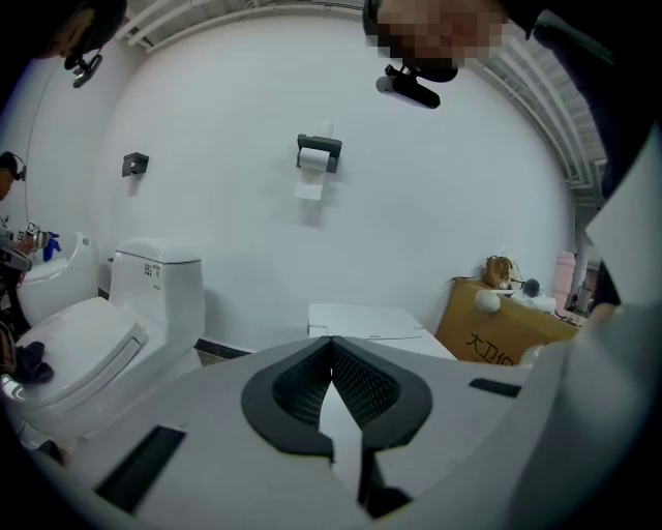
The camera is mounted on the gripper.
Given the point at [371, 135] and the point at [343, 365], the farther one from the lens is the point at [371, 135].
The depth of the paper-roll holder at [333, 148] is 52cm.
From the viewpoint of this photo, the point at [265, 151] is 55cm away.
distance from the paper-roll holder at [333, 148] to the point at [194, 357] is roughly 103cm
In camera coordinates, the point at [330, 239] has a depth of 64cm.
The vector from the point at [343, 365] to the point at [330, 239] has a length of 58cm.
